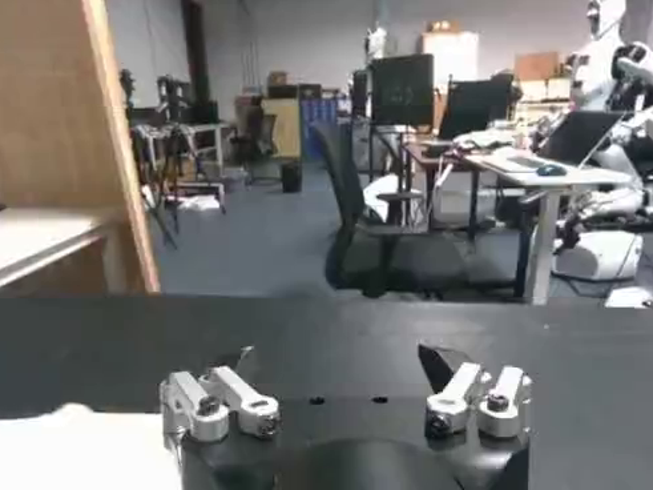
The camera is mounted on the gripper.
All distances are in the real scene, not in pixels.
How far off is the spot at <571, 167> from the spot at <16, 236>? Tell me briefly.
roughly 174.5 cm
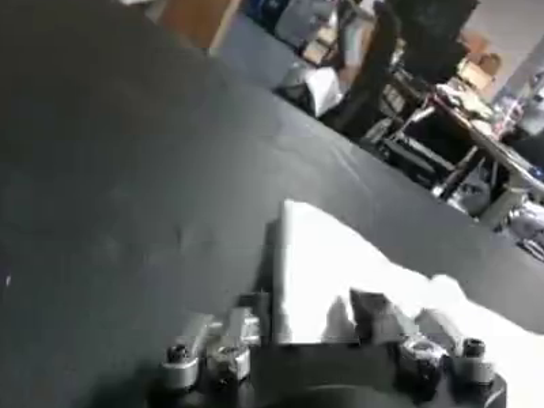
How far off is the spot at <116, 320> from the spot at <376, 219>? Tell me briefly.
roughly 28.1 cm
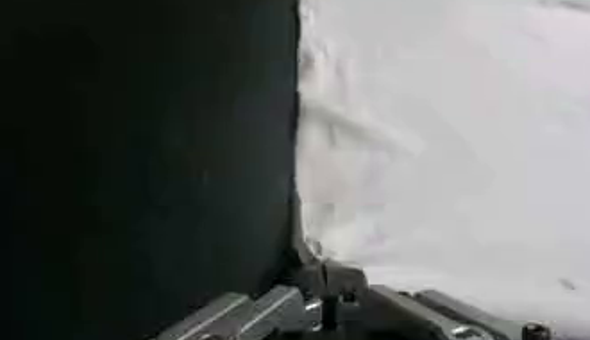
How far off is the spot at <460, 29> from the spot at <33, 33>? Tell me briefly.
roughly 34.0 cm
